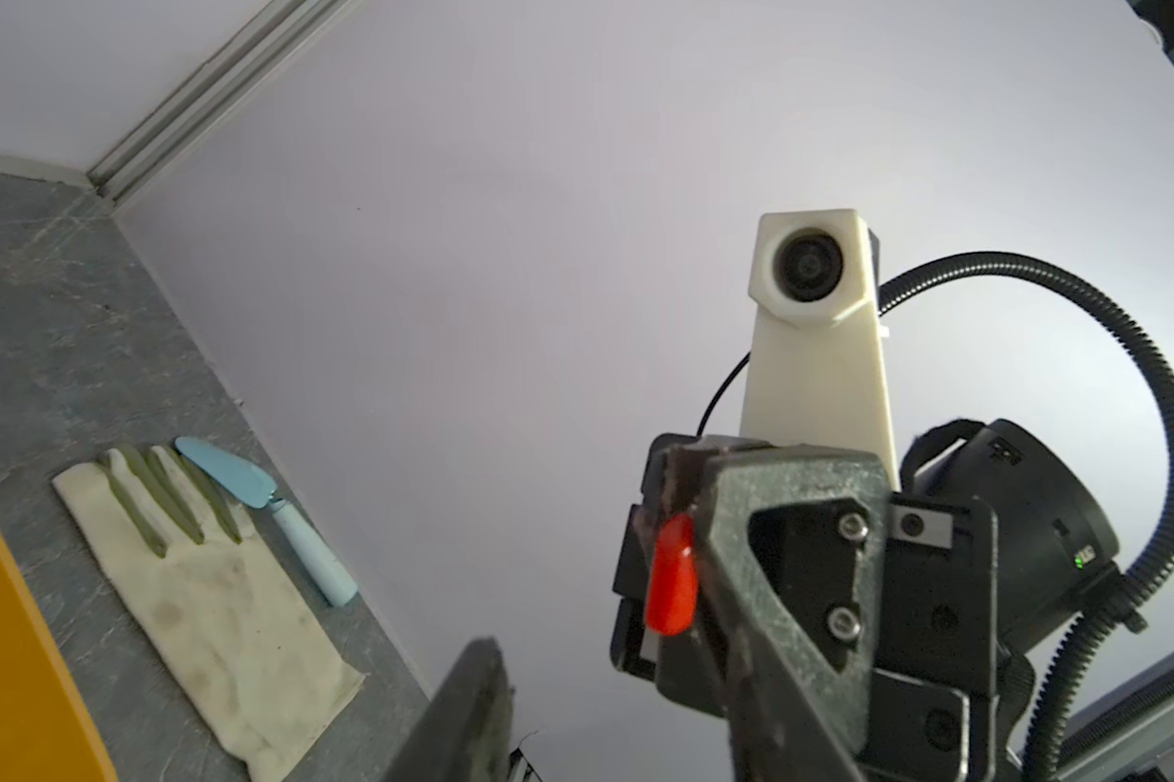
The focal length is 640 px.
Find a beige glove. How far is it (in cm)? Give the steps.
Pixel: (227, 619)
Endpoints: (112, 452), (312, 741)
Size in the image = √((312 − 112)² + (741 − 452)²) = 351 px
True size ≈ 25.0 cm
Depth = focal length × true size ÷ size in the image = 640 × 25.0 ÷ 351 = 45.6 cm
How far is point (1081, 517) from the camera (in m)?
0.192
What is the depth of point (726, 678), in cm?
9.5
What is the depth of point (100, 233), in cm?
61.7
